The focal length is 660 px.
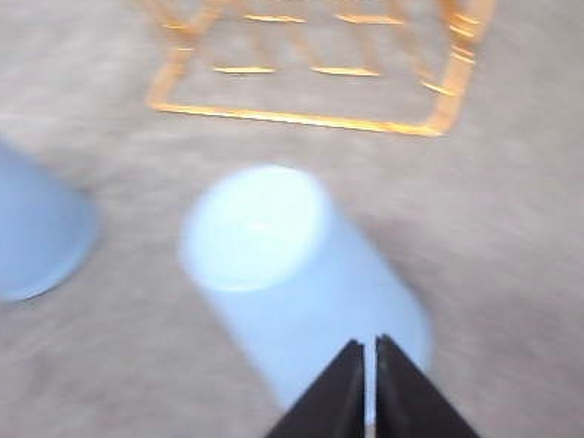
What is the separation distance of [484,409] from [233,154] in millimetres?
234

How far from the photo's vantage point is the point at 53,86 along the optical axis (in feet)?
1.865

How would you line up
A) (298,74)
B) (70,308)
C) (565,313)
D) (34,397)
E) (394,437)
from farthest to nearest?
(298,74) → (70,308) → (34,397) → (565,313) → (394,437)

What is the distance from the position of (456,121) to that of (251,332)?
0.194 metres

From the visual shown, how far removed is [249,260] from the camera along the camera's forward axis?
24.3 cm

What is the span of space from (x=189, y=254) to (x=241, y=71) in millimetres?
259

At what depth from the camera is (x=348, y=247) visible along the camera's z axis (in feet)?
0.853

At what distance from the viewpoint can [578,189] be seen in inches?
12.83

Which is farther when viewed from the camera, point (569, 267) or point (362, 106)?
point (362, 106)

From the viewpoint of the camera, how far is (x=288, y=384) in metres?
0.287

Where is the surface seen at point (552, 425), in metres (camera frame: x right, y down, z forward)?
(0.108, 0.086, 0.270)

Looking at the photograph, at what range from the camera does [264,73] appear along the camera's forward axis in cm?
47.6

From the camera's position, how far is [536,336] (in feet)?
0.962

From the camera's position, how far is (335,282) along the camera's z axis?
9.94 inches

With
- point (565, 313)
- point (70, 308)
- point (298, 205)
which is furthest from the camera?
point (70, 308)

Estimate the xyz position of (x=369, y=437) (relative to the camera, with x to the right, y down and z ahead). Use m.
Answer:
(0.028, 0.078, 0.240)

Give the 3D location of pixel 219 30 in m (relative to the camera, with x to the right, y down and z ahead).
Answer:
(-0.056, -0.148, 0.528)

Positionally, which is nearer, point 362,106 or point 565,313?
point 565,313

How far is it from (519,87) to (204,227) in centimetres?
22.1

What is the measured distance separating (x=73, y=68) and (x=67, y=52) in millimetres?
29

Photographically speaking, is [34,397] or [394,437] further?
[34,397]

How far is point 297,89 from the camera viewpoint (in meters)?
0.454

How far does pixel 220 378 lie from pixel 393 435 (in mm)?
264
